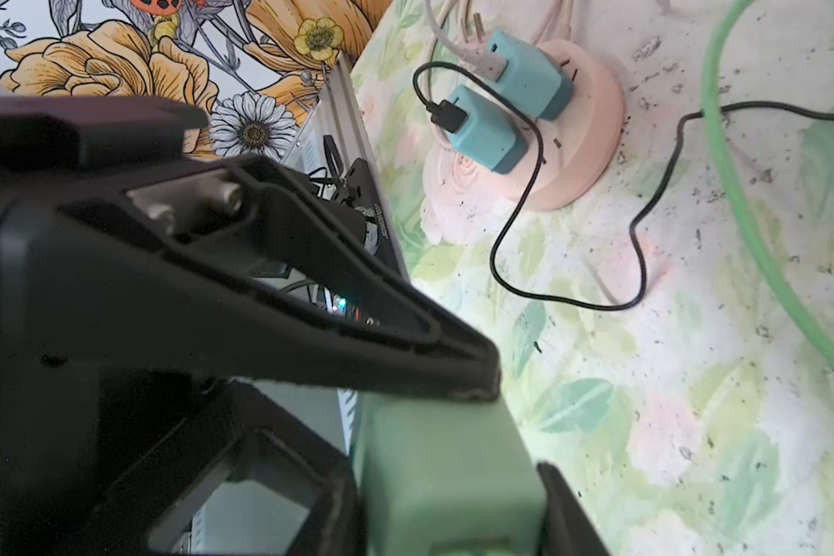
fingertip advance needed to reach the round pink socket hub at (576, 136) - 213 millimeters
side shift to align with the round pink socket hub at (576, 136) - 79 millimeters to the right
